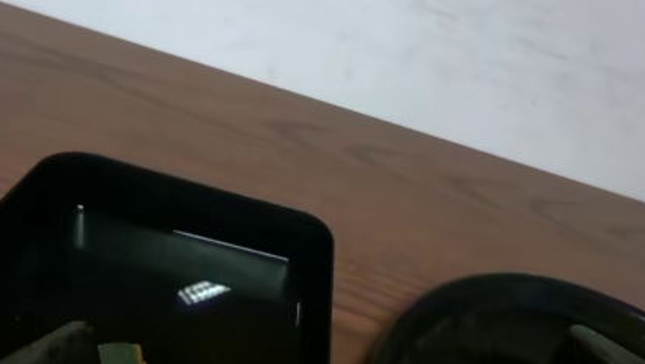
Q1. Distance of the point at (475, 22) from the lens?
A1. The depth is 22.0 inches.

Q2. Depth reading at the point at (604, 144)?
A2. The camera is 24.6 inches from the point at (604, 144).

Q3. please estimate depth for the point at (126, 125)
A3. 17.7 inches.

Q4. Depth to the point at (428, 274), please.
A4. 15.9 inches.

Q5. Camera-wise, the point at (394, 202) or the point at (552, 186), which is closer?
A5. It looks like the point at (394, 202) is nearer.

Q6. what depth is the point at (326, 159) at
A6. Roughly 19.9 inches from the viewpoint.

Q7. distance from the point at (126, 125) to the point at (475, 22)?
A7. My estimate is 15.0 inches.

